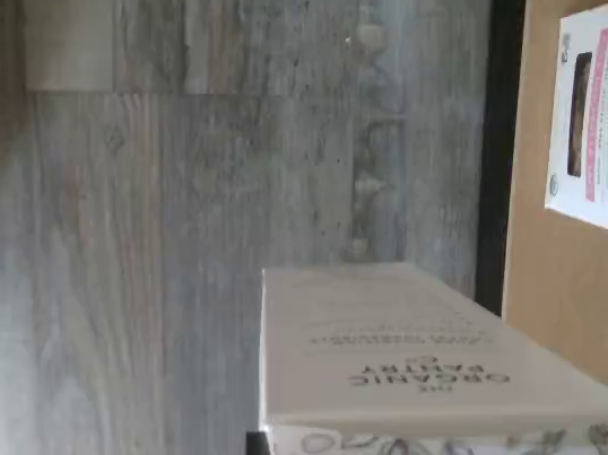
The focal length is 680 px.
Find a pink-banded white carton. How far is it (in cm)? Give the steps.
Pixel: (580, 129)
Edges: (576, 14), (576, 218)
Apparent span = 218 - 14 = 204 px
Actual span: about 12.0 cm
Depth = focal length * actual span / apparent span = 680 * 12.0 / 204 = 40.0 cm
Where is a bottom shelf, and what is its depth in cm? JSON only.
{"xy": [540, 150], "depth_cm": 43.5}
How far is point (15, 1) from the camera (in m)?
0.49
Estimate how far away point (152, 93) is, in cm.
49.6
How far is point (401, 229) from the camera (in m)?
0.51
